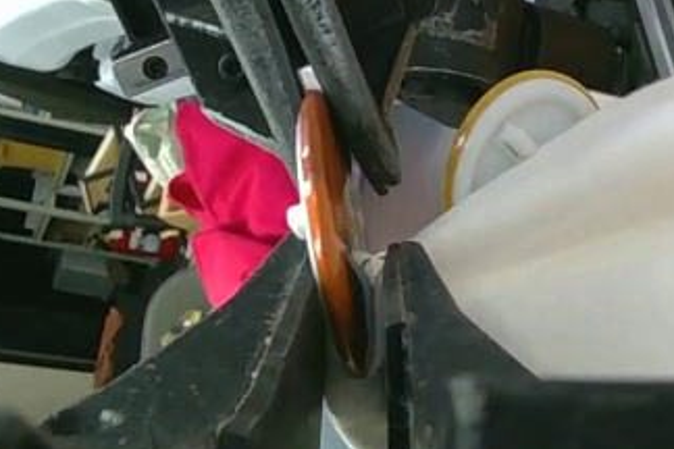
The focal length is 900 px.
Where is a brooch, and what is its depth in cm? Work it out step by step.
Location: (329, 210)
Endpoints: (312, 91), (351, 372)
Apparent size = √((351 − 312)² + (372 − 91)²) = 284 px
Actual size ≈ 4.3 cm
Distance = focal length × actual size ÷ apparent size = 900 × 4.3 ÷ 284 = 13.6 cm
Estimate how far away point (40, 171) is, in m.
4.415
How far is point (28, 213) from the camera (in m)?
4.430
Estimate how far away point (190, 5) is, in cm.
19.3
